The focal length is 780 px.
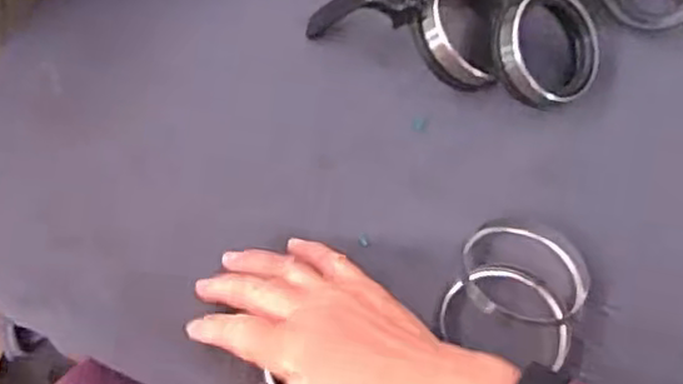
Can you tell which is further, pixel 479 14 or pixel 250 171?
pixel 479 14

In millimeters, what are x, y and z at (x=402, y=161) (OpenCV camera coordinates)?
(37, -18, 480)

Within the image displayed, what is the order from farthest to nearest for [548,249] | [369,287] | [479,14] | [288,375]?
[479,14] → [548,249] → [369,287] → [288,375]

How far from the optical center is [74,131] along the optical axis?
483mm

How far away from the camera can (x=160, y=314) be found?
439 mm

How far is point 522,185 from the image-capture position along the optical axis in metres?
0.480

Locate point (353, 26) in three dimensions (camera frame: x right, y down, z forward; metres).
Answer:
(0.008, -0.111, 0.524)

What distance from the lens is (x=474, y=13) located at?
20.92 inches

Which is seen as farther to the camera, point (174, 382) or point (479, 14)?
point (479, 14)

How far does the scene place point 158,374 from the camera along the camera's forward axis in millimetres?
433

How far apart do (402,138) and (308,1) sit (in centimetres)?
12.6

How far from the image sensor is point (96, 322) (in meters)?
0.435

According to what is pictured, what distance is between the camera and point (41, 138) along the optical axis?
18.74 inches

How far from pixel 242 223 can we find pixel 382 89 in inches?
5.00

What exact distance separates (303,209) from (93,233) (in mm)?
124

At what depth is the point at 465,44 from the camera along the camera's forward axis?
0.536 meters

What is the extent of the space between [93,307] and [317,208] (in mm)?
140

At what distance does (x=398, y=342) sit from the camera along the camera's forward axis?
374 mm

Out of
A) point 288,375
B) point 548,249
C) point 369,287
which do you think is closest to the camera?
point 288,375

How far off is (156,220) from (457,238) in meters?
0.178

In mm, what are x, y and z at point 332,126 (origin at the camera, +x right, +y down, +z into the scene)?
(-6, -41, 494)

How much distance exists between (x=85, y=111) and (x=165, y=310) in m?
0.142

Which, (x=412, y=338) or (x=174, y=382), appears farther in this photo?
(x=174, y=382)
